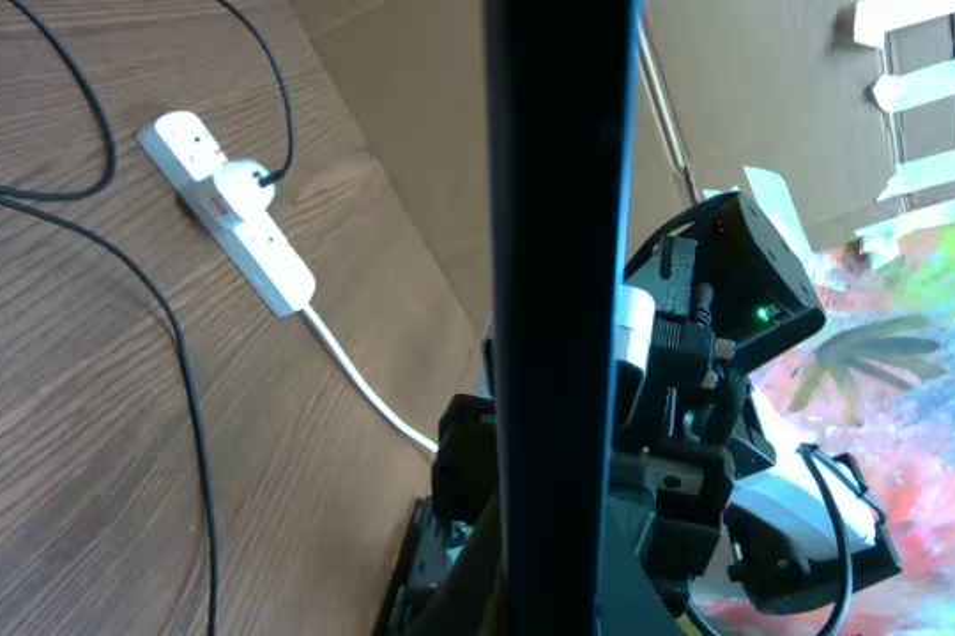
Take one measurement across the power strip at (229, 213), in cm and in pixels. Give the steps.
Actual size ≈ 6.2 cm
Edge pixels: (209, 230), (262, 188)
Size in pixels = √((262 − 209)² + (230 − 188)²) = 68 px
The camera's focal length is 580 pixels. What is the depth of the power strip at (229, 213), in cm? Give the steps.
Depth = focal length × actual size ÷ size in pixels = 580 × 6.2 ÷ 68 = 52.9 cm
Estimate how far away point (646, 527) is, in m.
0.177
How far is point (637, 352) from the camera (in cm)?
14.5
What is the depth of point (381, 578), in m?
0.598
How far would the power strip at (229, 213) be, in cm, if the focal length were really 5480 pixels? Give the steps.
Depth = focal length × actual size ÷ size in pixels = 5480 × 6.2 ÷ 68 = 499.6 cm
